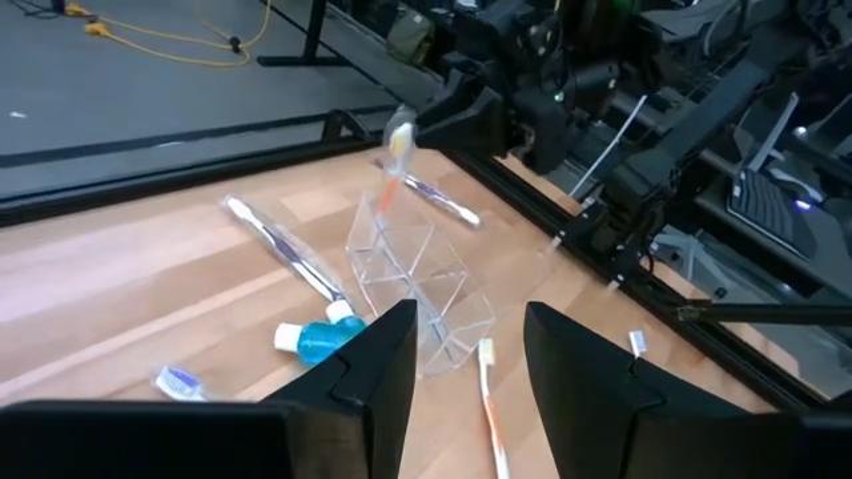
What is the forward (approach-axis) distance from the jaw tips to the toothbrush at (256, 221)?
Approx. 35.3cm.
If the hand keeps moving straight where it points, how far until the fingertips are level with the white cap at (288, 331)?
Estimated 22.1cm.
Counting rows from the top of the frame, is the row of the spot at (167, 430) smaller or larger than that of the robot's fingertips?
The row number is larger for the spot at (167, 430).
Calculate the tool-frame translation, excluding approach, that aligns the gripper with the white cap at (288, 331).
It's 13.2cm left and 14.0cm down in the gripper's frame.
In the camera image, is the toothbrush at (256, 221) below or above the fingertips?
In the camera image, the toothbrush at (256, 221) is above the fingertips.
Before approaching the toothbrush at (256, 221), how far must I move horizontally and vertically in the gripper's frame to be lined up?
It's 20.2cm left and 8.2cm down.
